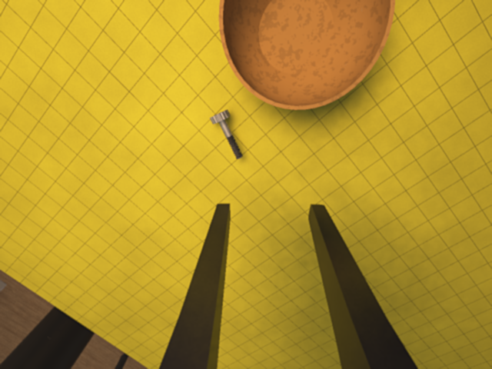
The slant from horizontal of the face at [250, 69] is 57°.
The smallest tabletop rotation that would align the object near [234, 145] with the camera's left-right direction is 65°.
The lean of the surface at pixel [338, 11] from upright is 48°.
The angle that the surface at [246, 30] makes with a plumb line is 42°.
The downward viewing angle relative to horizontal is 67°.
